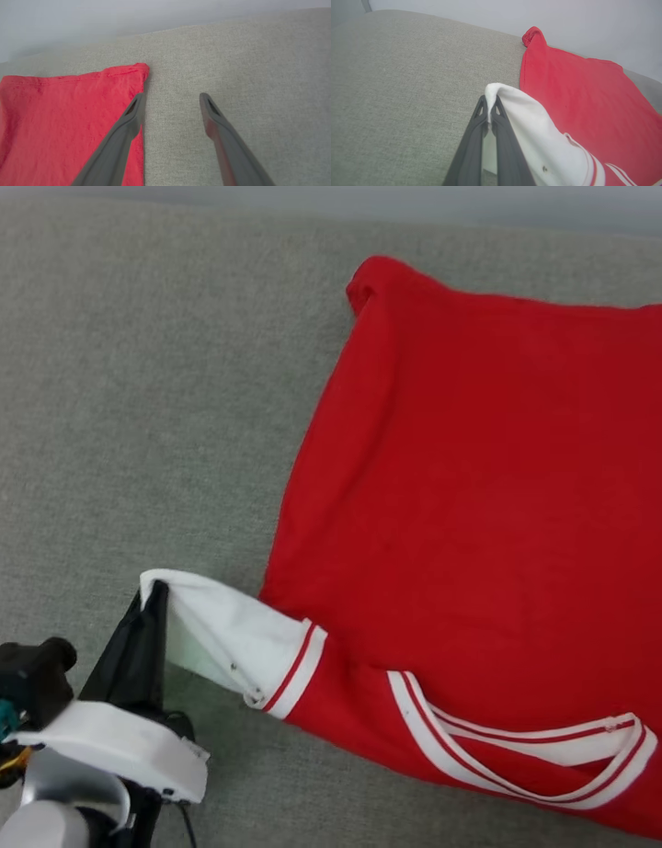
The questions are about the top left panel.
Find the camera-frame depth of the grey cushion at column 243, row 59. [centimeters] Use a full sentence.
Relative to the camera, the grey cushion at column 243, row 59 sits at a depth of 21.2 centimeters.

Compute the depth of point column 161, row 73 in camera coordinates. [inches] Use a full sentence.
Looking through the camera, point column 161, row 73 is about 9.3 inches away.

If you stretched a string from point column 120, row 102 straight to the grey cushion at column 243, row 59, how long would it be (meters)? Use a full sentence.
The estimated distance from the grey cushion at column 243, row 59 to point column 120, row 102 is 0.213 meters.

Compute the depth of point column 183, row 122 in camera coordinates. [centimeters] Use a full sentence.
The distance between the lens and point column 183, row 122 is 19.8 centimeters.

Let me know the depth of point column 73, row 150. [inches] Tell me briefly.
Point column 73, row 150 sits 8.8 inches from the camera.

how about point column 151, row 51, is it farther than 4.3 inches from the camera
Yes

